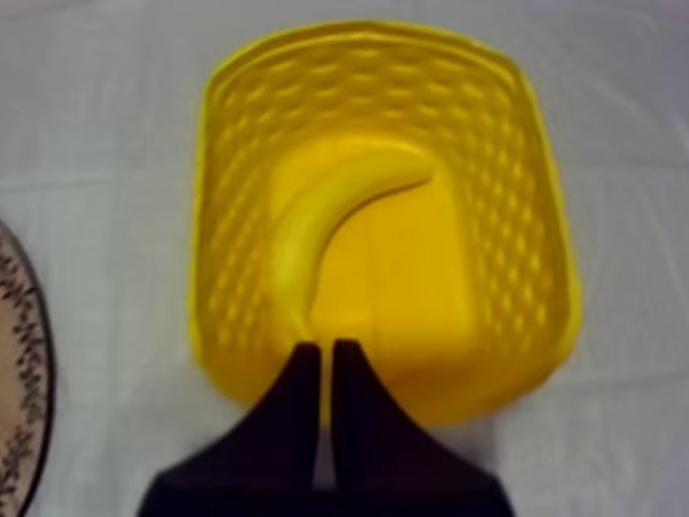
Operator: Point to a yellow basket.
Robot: [516, 206]
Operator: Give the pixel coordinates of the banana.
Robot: [332, 206]
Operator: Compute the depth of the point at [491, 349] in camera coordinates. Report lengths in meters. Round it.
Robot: 0.30 m
